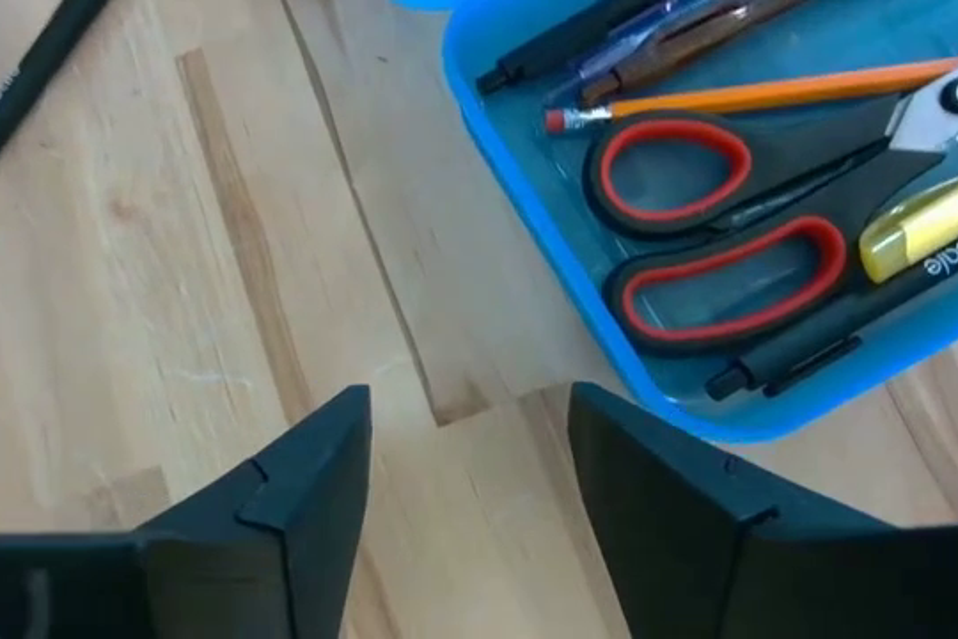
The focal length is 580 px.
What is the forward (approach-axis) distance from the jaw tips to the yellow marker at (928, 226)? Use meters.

0.051 m

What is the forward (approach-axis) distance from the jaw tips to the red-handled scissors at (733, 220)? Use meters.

0.069 m

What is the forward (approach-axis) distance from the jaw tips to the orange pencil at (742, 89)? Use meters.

0.086 m

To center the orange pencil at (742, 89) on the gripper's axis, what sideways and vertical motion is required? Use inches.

right 3.2 in, up 2.4 in

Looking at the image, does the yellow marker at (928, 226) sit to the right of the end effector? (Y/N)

Y

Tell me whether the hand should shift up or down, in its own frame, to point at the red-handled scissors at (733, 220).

up

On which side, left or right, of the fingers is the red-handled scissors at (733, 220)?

right

